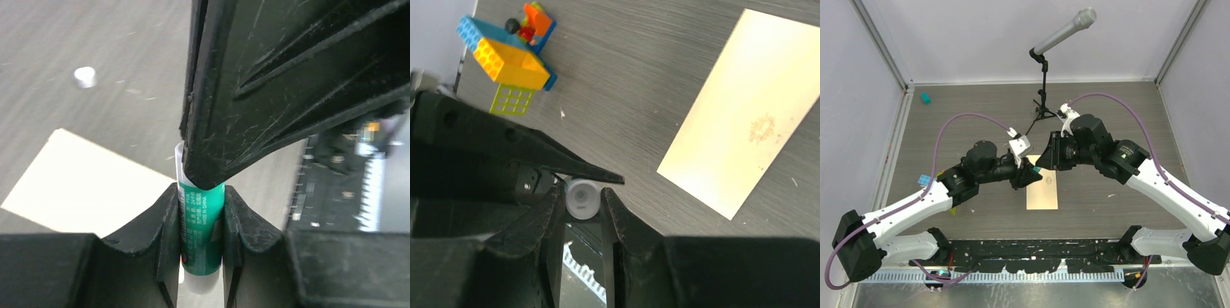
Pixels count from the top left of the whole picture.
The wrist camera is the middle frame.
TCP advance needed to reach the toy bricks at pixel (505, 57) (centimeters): 29
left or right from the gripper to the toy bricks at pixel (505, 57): left
